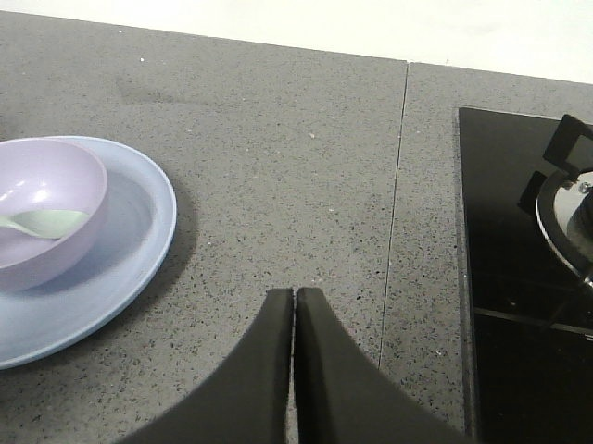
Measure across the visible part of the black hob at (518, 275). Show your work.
True size: about 7.9 cm
Edge pixels: (471, 279), (571, 272)
Size in pixels = sqrt((571 - 471)^2 + (279 - 272)^2) = 100 px
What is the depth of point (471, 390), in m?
0.287
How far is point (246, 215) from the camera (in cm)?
39.5
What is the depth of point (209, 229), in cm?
38.2
